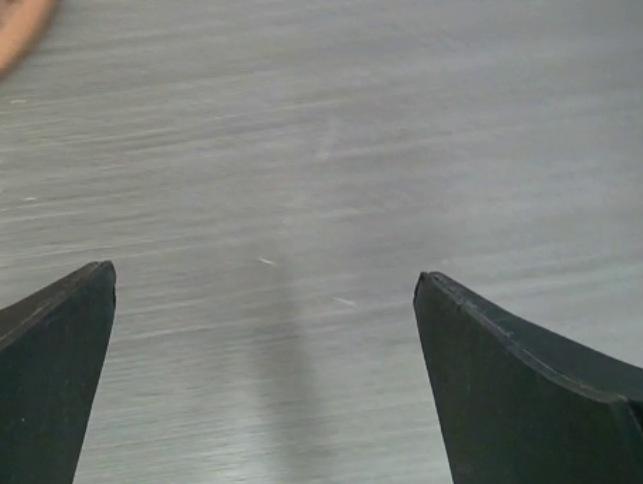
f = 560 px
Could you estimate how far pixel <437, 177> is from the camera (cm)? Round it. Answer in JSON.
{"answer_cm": 32}
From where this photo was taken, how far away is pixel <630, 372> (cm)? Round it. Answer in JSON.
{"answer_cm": 9}
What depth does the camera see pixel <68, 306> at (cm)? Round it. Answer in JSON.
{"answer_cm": 11}
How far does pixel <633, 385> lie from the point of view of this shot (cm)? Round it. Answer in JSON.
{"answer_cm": 8}
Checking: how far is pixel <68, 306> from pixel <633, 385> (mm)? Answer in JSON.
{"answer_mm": 103}
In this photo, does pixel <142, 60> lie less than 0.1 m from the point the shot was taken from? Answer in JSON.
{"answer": false}
